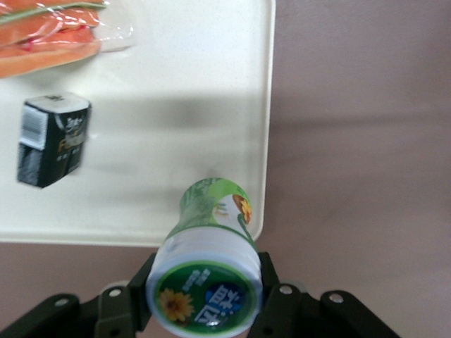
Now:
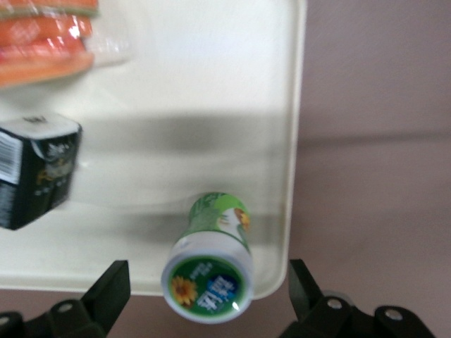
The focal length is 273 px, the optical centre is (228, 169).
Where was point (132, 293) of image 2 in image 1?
[134, 244]
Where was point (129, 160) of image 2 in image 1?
[132, 132]
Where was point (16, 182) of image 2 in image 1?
[43, 148]
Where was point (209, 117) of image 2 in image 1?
[199, 95]
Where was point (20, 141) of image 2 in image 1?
[46, 114]
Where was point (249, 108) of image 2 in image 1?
[231, 88]
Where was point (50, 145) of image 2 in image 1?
[68, 118]
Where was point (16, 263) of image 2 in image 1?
[37, 221]
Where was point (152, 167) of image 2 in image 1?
[151, 138]
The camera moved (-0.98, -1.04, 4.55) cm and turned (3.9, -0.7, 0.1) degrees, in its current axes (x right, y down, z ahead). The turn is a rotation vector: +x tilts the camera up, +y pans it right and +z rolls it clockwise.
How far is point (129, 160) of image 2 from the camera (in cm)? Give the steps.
Match in image 1: (132, 132)
Lens distortion: small
Without the rotation = (132, 132) rotated by (-3.9, 0.7, -0.1) degrees = (136, 151)
Shift in y = 151 - 160 = -9 px, too small to triangulate
Estimated depth ~ 22.4 cm
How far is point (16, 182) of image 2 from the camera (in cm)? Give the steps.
Match in image 1: (43, 148)
Lens distortion: small
Without the rotation = (43, 148) rotated by (-3.9, 0.7, -0.1) degrees = (48, 167)
Shift in x = 48 - 16 = 32 px
Pixels from centre = 48 - 228 = -180 px
Depth = (focal length * move right - pixels from centre * move ahead) / shift = (273 * (-0.98) - (-180) * 4.55) / 32 = (-267.54 - (-819)) / 32 = 551.46 / 32 = 17.2 cm
